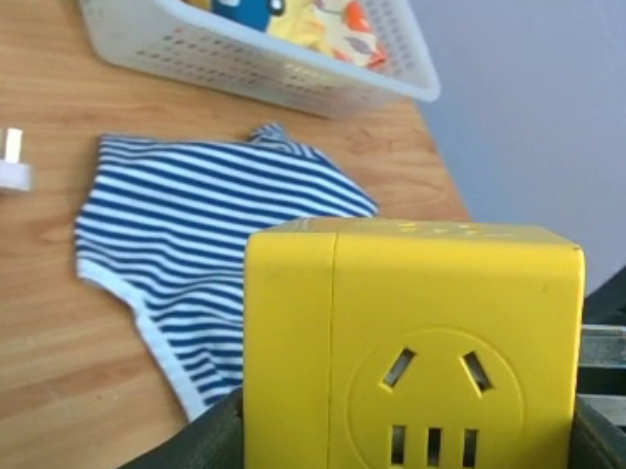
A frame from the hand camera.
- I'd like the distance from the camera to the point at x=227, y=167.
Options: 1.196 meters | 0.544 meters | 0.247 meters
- 0.544 meters
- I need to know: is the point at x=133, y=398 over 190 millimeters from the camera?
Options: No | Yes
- Yes
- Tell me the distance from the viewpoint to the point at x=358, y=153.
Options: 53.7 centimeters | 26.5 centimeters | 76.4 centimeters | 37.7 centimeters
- 76.4 centimeters
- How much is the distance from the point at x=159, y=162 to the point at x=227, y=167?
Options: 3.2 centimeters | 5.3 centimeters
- 5.3 centimeters
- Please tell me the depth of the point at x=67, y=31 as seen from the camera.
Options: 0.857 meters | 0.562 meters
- 0.562 meters
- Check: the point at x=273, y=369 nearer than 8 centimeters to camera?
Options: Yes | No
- No
